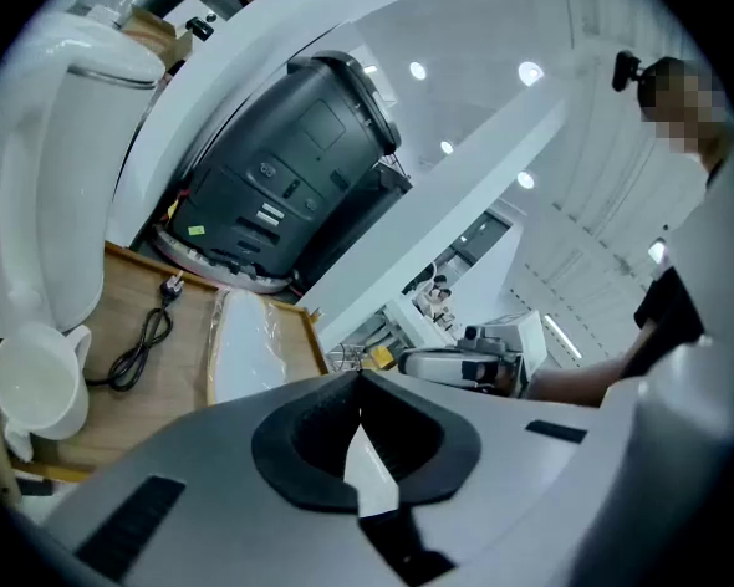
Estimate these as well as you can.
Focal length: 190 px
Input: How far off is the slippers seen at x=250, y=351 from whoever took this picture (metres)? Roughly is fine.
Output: The estimated depth of the slippers seen at x=250, y=351 from the camera is 0.25 meters.
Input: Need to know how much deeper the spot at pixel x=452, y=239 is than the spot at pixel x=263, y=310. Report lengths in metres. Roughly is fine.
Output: The depth of the spot at pixel x=452, y=239 minus the depth of the spot at pixel x=263, y=310 comes out to 0.46 meters.
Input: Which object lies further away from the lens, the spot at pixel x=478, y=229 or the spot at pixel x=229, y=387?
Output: Of the spot at pixel x=478, y=229 and the spot at pixel x=229, y=387, the more remote from the camera is the spot at pixel x=478, y=229.
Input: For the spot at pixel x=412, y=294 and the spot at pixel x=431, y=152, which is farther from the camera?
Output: Comparing the spot at pixel x=431, y=152 and the spot at pixel x=412, y=294, the more distant object is the spot at pixel x=431, y=152.
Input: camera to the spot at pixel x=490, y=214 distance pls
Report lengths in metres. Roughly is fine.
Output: From the lens, the spot at pixel x=490, y=214 is about 5.51 meters away.
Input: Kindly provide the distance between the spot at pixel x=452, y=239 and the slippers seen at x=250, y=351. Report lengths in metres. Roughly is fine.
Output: The vector from the spot at pixel x=452, y=239 to the slippers seen at x=250, y=351 has a length of 0.86 meters.
